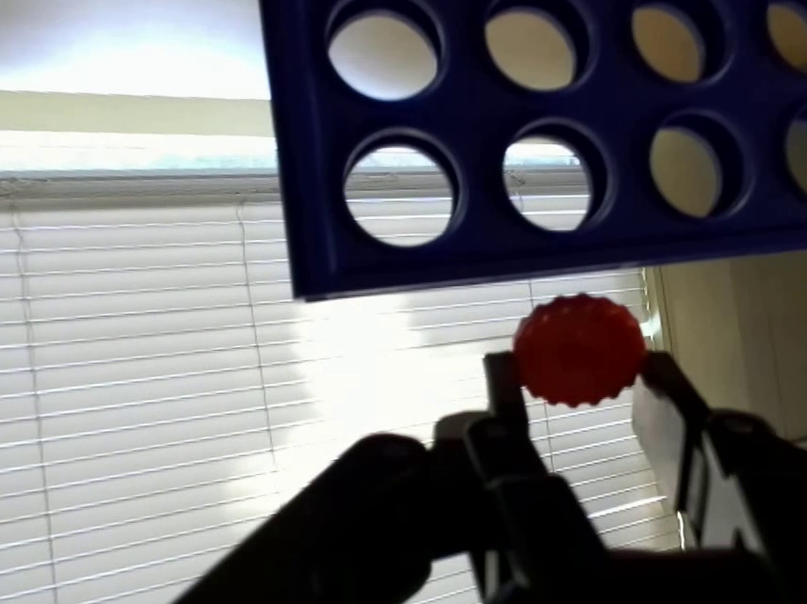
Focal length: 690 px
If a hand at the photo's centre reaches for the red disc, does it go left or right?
Right.

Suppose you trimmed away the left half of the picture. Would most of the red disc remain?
Yes.

